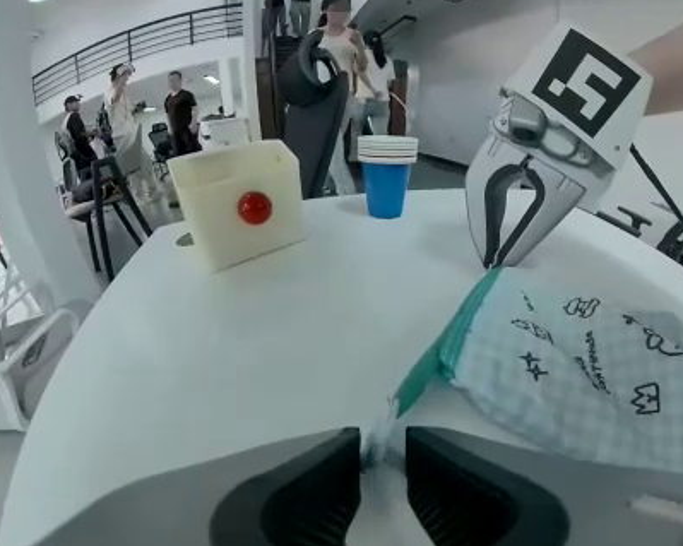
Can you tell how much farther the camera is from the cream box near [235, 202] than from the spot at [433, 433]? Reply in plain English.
Along the optical axis, the cream box near [235, 202] is offset behind the spot at [433, 433] by 0.136 m.

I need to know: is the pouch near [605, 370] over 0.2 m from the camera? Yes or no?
No

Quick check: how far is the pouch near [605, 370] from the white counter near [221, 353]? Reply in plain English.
The white counter near [221, 353] lies at a distance from the pouch near [605, 370] of about 0.231 m.

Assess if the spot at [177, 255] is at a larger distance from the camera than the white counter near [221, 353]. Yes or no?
Yes

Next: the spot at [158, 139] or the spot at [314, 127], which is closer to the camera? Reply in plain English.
Out of the spot at [158, 139] and the spot at [314, 127], closest to the camera is the spot at [314, 127].

